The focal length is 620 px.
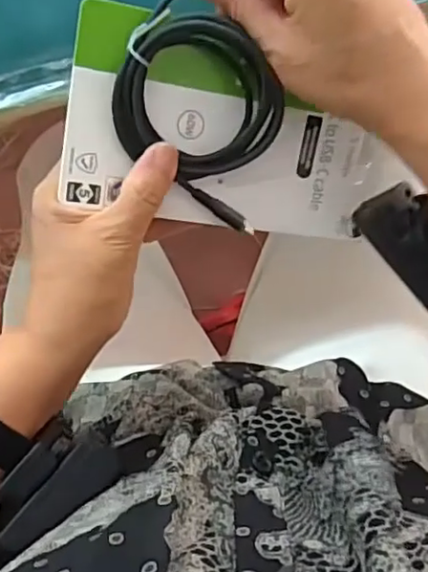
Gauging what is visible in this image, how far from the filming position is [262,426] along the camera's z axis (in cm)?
32.3

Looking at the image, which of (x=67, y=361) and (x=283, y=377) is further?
(x=283, y=377)

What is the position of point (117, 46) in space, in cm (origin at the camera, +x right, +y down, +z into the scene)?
(-4.8, -11.7, 29.7)

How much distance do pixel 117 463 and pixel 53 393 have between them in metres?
0.054

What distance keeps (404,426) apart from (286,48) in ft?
0.917

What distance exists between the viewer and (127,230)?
302 millimetres

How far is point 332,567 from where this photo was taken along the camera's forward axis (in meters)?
0.239

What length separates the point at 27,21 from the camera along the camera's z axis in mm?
374

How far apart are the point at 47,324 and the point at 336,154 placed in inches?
7.23

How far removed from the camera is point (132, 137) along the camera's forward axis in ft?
0.998

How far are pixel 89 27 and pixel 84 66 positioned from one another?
0.72 inches

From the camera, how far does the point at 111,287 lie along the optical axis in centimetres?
31.2

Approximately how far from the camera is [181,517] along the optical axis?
0.870ft

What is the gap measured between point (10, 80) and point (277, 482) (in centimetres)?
27.4

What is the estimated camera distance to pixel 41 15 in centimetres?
37.5

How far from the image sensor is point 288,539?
0.831 ft

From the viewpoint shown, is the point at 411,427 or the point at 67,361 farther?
the point at 411,427

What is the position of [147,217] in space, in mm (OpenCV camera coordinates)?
(-34, -34, 306)

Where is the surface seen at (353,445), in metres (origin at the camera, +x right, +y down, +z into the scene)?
(0.064, 0.073, 0.291)

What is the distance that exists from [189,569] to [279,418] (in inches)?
4.36
